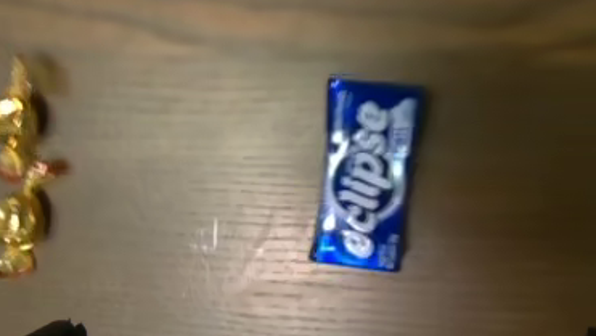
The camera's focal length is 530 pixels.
how far left or right do the fingers have to go to be in line with the blue packet at column 370, row 172
Answer in cm.
1.0 to the right
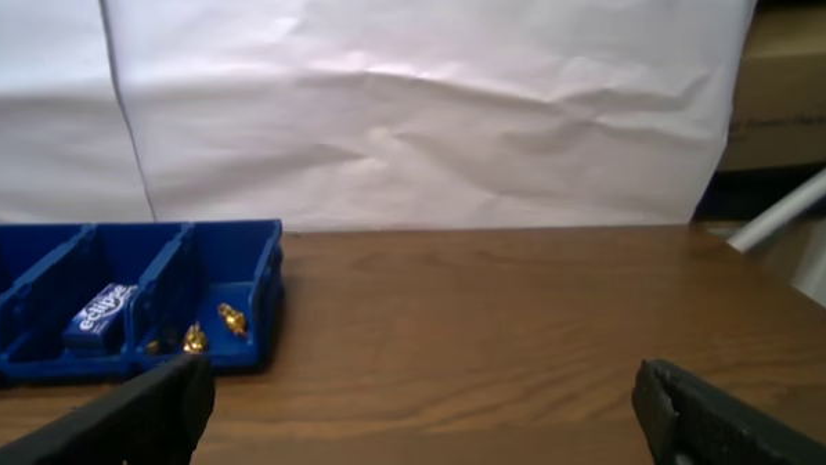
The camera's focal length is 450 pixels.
how far left or right do the fingers have to go to be in line with the blue candy
Answer in cm.
29.5 to the left
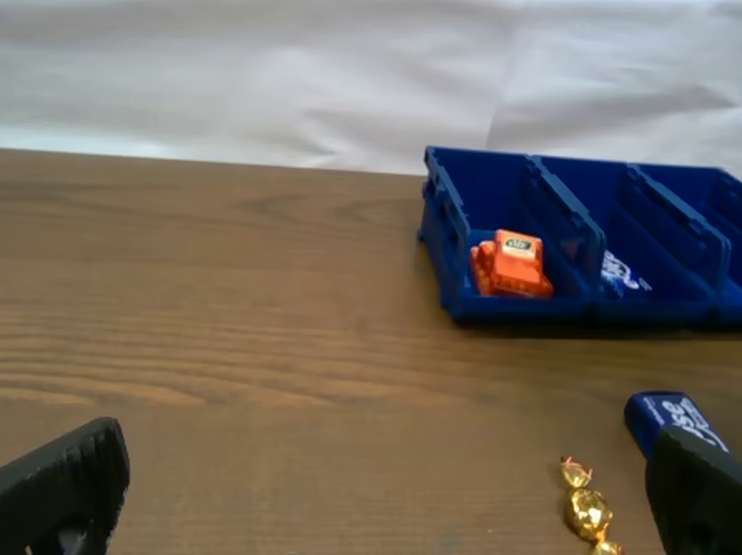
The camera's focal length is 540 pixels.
how far left or right do the fingers have to go to be in line with the blue-wrapped candy at column 624, row 270
Answer in cm.
19.4 to the right
